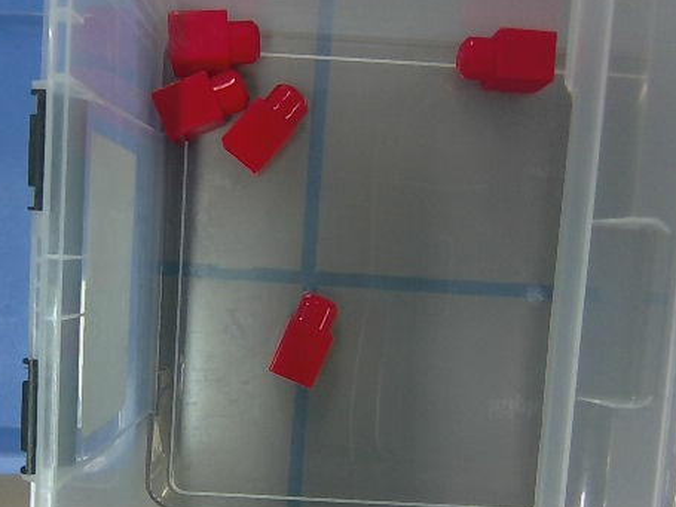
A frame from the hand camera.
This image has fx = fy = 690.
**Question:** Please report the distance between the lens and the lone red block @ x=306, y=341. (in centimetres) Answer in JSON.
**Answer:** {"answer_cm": 45}

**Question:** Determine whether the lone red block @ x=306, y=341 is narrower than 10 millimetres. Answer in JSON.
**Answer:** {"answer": false}

